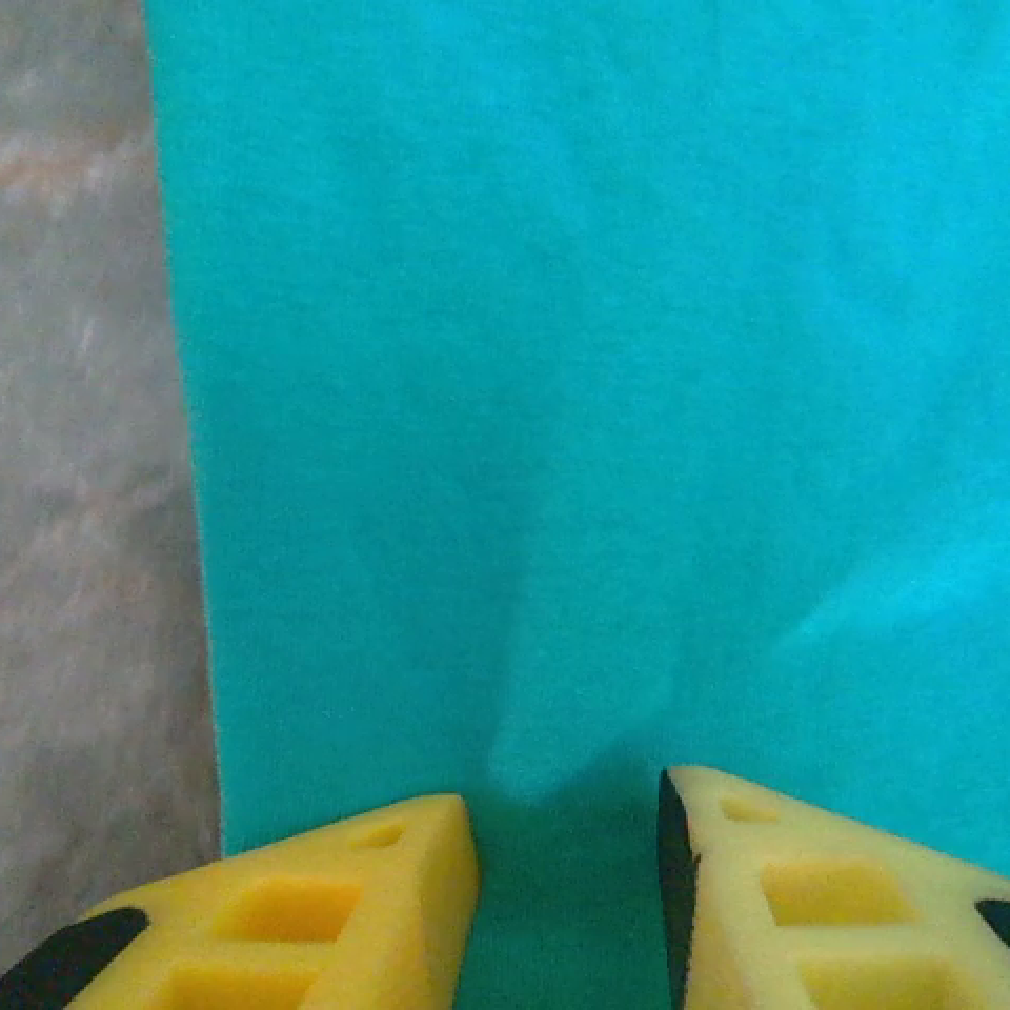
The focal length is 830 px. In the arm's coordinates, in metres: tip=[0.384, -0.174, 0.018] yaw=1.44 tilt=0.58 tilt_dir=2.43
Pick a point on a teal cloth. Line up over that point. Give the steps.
Teal cloth: pixel (726, 379)
Spot straight below the gripper: (545, 801)
Error right in the picture: about 0.025 m
Error up in the picture: about 0.051 m
Picture right, in the arm's axes = (cos(yaw), sin(yaw)) = (cos(1.44), sin(1.44)) = (0.130, 0.991)
Picture up, in the arm's axes = (-sin(yaw), cos(yaw)) = (-0.991, 0.130)
Move = error right * picture right + error up * picture up = 0.025 * (0.130, 0.991) + 0.051 * (-0.991, 0.130) = (-0.047, 0.031) m
New position = tip + move = (0.384, -0.174) + (-0.047, 0.031) = (0.337, -0.143) m
Length of the move = sqrt((-0.047)^2 + 0.031^2) = 0.056 m
Lined up before the move (within 0.02 m)? 0.056 >= 0.02, so no
